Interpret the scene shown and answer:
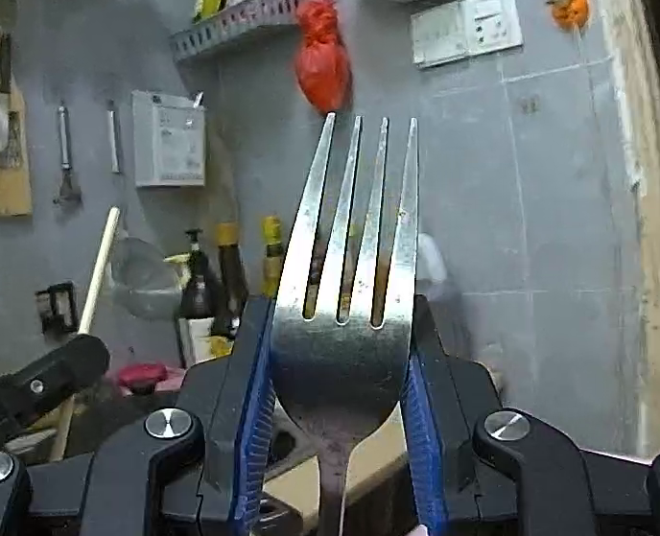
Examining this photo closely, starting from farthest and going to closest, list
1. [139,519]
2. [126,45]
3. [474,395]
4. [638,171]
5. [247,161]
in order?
[247,161] → [126,45] → [638,171] → [474,395] → [139,519]

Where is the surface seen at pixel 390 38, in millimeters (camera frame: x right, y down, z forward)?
(96, -353, 865)

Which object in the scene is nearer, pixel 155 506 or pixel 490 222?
pixel 155 506

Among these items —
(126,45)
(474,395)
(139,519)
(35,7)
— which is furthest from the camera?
(126,45)

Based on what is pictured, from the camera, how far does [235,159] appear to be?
1.12 meters

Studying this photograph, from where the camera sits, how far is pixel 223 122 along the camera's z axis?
111.8 cm

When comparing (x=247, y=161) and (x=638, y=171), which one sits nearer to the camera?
(x=638, y=171)

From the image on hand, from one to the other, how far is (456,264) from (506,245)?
8.7cm

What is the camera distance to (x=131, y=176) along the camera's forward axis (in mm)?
979

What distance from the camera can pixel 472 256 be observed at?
848 mm

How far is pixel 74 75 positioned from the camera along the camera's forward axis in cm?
88.6

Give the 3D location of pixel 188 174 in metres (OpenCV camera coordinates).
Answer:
(-0.245, -0.159, 0.994)

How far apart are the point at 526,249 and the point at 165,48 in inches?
29.01

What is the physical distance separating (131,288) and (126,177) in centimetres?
19.1

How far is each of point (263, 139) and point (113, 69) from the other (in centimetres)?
30.6

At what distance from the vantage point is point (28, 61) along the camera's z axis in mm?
819

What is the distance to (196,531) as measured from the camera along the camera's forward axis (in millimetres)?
74

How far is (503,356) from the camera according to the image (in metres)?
0.84

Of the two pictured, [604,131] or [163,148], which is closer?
[604,131]

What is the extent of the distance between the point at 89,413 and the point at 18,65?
0.55 meters

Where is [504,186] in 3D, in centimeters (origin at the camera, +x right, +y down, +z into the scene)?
(24.4, -10.9, 79.8)

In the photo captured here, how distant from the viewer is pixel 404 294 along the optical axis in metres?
0.11

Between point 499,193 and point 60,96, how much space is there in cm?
70.7
